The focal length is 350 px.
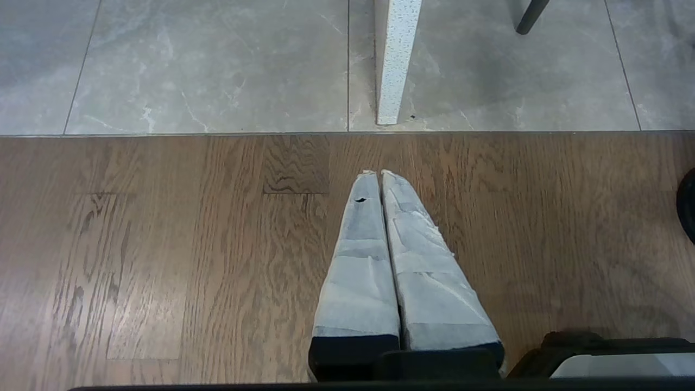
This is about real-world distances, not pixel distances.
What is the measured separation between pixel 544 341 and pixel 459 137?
416 mm

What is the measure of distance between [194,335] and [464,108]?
27.56 inches

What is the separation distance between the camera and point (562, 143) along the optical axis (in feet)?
2.417

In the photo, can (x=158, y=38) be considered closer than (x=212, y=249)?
No

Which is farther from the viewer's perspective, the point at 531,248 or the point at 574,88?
the point at 574,88

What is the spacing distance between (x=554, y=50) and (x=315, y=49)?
1.802 feet

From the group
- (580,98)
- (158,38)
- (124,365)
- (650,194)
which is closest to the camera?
(124,365)

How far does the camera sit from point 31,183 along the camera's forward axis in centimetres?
72.6

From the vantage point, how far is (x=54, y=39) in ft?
2.743

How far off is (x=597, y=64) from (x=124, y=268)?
3.576ft

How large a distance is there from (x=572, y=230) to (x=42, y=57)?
4.004 feet

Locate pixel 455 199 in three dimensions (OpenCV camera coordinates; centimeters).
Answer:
(21.5, -0.7, 70.5)

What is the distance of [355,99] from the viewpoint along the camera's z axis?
77.7 cm

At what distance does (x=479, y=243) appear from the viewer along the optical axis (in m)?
0.678

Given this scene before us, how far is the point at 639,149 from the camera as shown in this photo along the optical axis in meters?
0.730

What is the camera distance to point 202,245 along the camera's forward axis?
682 mm

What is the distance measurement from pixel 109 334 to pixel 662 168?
1.120 metres

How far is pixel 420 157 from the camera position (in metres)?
0.733

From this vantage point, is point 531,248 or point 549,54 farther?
point 549,54

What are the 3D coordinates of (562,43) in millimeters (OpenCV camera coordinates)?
(497, -370, 812)

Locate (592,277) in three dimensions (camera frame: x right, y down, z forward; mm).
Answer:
(456, 139, 657)

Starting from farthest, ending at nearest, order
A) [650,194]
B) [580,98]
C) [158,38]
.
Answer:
[158,38], [580,98], [650,194]

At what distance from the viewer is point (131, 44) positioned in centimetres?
83.0
